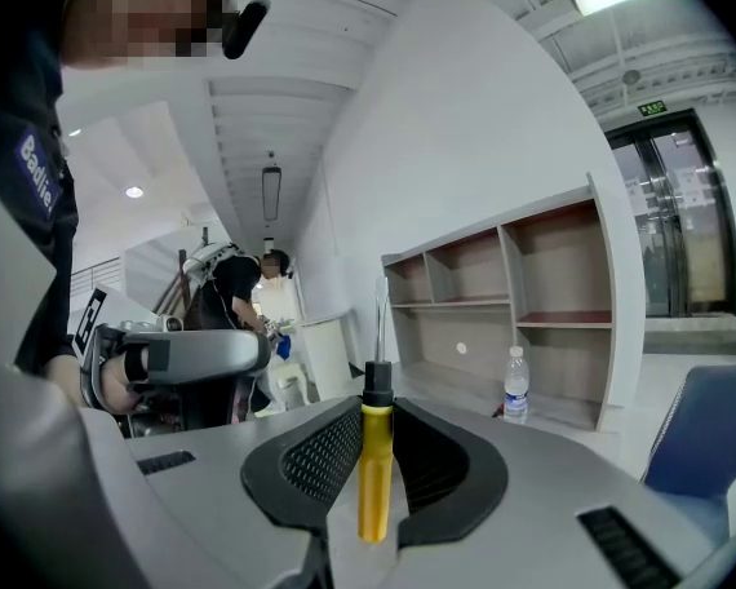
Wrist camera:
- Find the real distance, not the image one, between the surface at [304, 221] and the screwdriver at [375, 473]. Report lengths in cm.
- About 327.9 centimeters
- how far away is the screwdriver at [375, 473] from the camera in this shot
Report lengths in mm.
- About 92 millimeters
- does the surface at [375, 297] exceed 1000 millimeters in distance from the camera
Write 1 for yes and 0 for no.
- 1
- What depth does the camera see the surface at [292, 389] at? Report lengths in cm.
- About 179.3 centimeters
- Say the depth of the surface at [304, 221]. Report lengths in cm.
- About 293.8 centimeters
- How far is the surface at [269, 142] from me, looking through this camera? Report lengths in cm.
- About 159.7 centimeters
